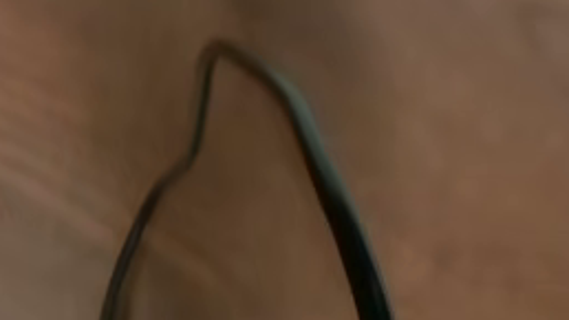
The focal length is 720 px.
Let me know the depth of the spot at pixel (x=215, y=69). [centimeters] -> Estimated at 39.3 cm.
How far into the scene is the spot at pixel (x=495, y=314), counting from the camera? [centimeters] -> Depth: 40.6 cm.
The spot at pixel (x=345, y=3) closer than 80 cm to the lens? (yes/no) -> yes
What's the 3D distance the spot at pixel (x=525, y=27) to the spot at pixel (x=495, y=314)? [centimeters] -> Estimated: 19.2 cm.
How far is it from the spot at pixel (x=345, y=3) over to the spot at pixel (x=243, y=276)? [centimeters] -> Close to 17.1 cm.
